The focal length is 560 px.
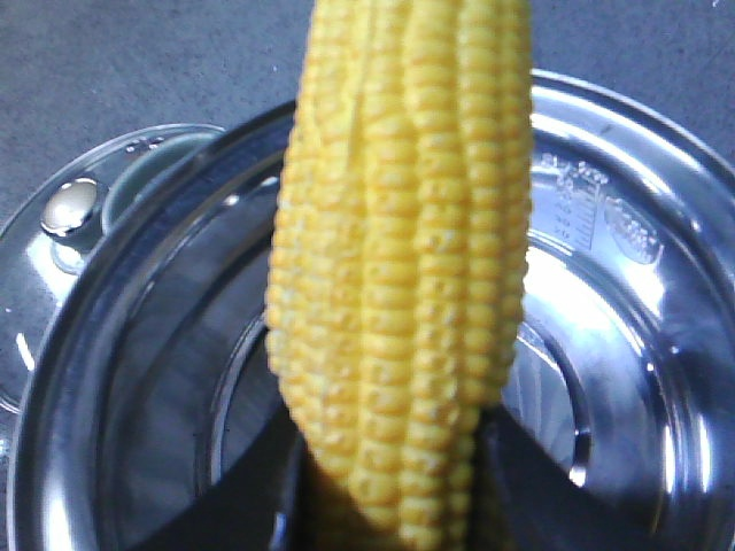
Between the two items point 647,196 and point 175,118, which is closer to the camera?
point 647,196

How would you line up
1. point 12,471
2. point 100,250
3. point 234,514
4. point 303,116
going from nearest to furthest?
point 234,514
point 303,116
point 12,471
point 100,250

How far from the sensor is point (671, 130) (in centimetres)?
19.0

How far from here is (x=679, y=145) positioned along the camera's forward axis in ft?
0.610

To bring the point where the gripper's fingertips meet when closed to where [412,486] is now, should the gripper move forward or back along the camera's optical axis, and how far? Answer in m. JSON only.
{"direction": "back", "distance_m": 0.041}

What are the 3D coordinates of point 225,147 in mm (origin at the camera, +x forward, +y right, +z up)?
(239, -62, 49)

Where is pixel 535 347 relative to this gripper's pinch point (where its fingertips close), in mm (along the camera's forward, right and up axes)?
(120, 68, -3)

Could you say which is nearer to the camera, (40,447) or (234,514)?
(234,514)

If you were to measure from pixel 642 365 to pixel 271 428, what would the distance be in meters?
0.158

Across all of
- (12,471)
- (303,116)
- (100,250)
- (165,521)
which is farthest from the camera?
(100,250)

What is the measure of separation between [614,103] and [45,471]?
0.226 metres

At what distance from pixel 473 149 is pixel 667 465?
15.1 cm

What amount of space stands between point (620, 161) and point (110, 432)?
202mm

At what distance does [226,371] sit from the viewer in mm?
248

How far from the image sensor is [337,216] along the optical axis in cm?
8.1

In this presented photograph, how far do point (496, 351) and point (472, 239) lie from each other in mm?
17

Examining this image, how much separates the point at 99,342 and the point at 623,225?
194mm

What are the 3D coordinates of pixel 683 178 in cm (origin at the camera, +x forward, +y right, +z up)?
(18.2, 10.0, 2.7)

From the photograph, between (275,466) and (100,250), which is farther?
(100,250)

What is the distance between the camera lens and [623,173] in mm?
197

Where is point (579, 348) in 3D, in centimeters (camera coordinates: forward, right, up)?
(22.0, 8.1, -3.3)

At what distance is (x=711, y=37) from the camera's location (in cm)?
38.9

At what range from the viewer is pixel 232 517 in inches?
2.64

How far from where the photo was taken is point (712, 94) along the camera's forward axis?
1.186 feet

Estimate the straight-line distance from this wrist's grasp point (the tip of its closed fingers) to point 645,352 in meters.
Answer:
0.123

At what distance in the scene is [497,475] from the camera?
0.072 metres

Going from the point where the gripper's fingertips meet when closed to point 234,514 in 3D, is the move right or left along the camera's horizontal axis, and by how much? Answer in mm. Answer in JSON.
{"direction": "left", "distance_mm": 17}
